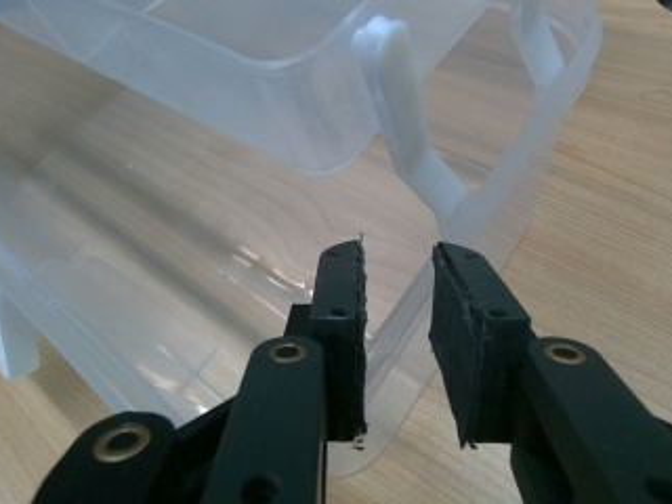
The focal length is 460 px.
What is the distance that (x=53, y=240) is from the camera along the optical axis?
0.948 feet

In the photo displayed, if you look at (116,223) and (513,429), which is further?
(116,223)

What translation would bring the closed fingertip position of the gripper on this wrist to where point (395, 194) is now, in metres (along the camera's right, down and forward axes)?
(0.019, -0.038, 0.138)

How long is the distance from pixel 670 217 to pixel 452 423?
0.14 meters

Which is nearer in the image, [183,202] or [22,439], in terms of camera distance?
[22,439]

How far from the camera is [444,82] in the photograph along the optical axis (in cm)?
28.5

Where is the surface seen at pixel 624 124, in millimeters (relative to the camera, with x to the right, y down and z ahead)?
(158, -69, 240)

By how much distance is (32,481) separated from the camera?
8.38 inches

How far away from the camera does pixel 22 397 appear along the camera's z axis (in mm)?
237

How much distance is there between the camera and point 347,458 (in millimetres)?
188

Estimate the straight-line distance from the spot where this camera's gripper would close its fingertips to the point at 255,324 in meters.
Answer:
0.13

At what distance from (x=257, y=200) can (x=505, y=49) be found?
18.7 centimetres

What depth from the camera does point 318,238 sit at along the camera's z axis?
0.808ft

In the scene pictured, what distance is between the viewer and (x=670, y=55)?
0.843ft

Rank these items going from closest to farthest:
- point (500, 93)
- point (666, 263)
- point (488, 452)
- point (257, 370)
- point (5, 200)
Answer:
point (257, 370)
point (488, 452)
point (666, 263)
point (500, 93)
point (5, 200)

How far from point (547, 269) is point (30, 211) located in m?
0.32

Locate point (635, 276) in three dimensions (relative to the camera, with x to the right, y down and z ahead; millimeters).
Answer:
(135, 11, 198)

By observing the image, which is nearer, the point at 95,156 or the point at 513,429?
the point at 513,429

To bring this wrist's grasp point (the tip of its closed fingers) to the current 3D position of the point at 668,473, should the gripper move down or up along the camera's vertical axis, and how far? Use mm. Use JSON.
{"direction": "down", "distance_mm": 17}

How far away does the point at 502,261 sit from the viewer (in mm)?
208

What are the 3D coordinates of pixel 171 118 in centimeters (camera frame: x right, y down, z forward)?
(-11.5, -9.4, 32.6)

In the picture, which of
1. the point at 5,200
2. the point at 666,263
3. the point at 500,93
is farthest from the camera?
the point at 5,200

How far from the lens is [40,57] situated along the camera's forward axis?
0.41 meters

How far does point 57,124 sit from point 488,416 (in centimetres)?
38.2

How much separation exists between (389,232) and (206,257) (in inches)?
4.01

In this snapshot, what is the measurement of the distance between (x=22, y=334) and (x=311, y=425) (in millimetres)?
169

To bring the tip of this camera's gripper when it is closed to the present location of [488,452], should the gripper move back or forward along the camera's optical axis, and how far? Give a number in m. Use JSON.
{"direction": "forward", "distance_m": 0.065}
